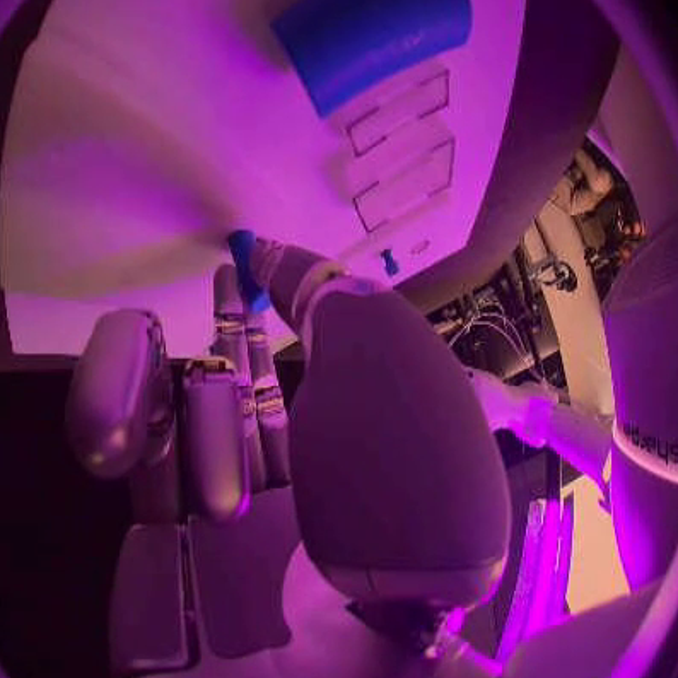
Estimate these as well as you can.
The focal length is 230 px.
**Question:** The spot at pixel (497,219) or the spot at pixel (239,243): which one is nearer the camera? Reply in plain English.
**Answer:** Between the spot at pixel (497,219) and the spot at pixel (239,243), the one that comes first in depth is the spot at pixel (239,243).

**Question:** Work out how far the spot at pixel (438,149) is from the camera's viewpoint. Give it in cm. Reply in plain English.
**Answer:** The spot at pixel (438,149) is at a depth of 11.0 cm.

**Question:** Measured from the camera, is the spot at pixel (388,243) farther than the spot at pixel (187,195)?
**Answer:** yes

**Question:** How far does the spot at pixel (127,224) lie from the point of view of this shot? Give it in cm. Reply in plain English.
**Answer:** Measured from the camera, the spot at pixel (127,224) is 7.9 cm away.

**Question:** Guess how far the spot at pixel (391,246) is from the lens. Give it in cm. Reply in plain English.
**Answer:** The camera's distance to the spot at pixel (391,246) comes out to 22.6 cm.

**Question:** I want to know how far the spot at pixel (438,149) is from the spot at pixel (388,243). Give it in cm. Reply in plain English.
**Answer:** In the real scene, the spot at pixel (438,149) and the spot at pixel (388,243) are separated by 10.8 cm, point to point.

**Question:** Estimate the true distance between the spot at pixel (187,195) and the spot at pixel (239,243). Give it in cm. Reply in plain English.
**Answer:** A string stretched from the spot at pixel (187,195) to the spot at pixel (239,243) would measure 3.6 cm.

